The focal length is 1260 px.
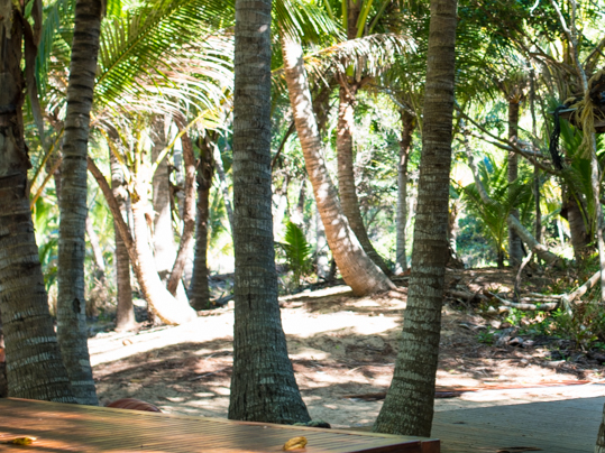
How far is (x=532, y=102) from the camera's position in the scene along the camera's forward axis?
63.7 ft

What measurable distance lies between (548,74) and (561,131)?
2.96 ft

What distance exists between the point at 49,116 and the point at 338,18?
7.43 metres

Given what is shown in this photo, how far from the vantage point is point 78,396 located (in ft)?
30.1

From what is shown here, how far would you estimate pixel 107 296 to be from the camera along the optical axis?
31269 millimetres

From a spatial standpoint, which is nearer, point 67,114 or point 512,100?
point 67,114

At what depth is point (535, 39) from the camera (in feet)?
59.5

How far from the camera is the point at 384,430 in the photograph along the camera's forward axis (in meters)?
8.63

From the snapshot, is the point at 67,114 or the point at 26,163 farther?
the point at 67,114

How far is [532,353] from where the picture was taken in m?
15.8

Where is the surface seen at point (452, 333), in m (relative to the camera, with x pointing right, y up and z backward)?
(1.98, -1.41, -16.58)

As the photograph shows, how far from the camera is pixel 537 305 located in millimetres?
17631

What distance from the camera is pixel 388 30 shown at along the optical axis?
2023 centimetres

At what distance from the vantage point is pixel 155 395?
13080 millimetres

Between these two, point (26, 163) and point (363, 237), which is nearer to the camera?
point (26, 163)

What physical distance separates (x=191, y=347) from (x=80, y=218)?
6142 millimetres

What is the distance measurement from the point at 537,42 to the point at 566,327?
4.34 meters

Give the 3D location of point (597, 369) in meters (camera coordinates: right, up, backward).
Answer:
(3.65, -1.78, -15.46)

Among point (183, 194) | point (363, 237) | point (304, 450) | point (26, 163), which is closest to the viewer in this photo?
point (304, 450)

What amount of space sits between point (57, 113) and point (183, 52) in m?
1.65

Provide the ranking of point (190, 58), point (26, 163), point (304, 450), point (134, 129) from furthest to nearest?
point (134, 129) → point (190, 58) → point (26, 163) → point (304, 450)

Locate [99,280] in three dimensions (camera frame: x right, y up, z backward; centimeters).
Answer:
(-455, -121, -2965)

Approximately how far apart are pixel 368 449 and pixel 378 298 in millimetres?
13670
